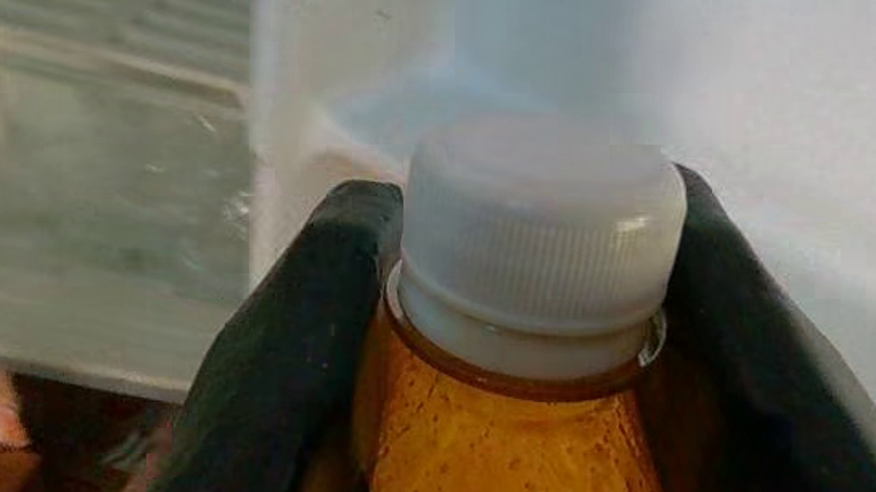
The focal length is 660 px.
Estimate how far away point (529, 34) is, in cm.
20.9
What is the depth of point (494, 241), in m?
0.060
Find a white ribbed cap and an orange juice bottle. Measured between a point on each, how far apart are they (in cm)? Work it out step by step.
White ribbed cap: at (545, 219), depth ≈ 5.9 cm
Orange juice bottle: at (521, 323), depth ≈ 6.1 cm
Offset across the image ≈ 1.0 cm
Depth offset = 6.1 − 5.9 = 0.2 cm
Straight-line distance = √(offset across the image² + depth offset²) = √(1.0² + 0.2²) = 1.0 cm
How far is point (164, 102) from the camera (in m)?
0.464
